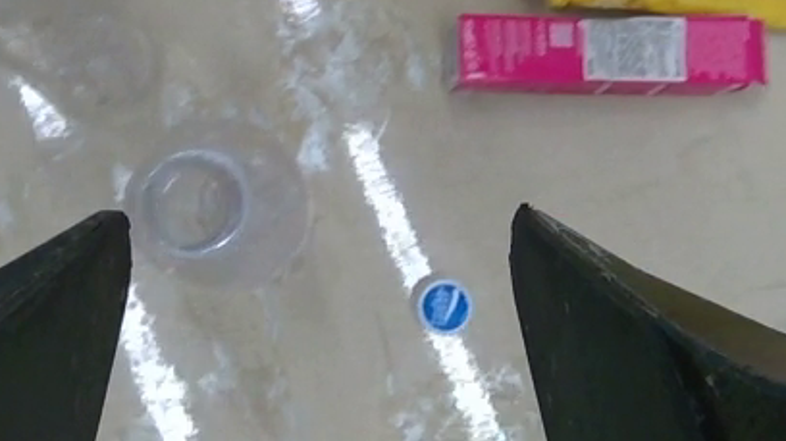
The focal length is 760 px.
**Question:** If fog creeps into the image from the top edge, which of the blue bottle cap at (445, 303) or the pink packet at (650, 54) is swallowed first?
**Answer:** the pink packet

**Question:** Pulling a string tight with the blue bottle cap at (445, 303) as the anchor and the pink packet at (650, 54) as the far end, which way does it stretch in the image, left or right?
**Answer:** right

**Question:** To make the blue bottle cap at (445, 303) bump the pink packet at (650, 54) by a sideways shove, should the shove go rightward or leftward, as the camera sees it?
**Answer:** rightward

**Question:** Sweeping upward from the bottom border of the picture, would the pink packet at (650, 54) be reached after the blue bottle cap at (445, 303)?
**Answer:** yes

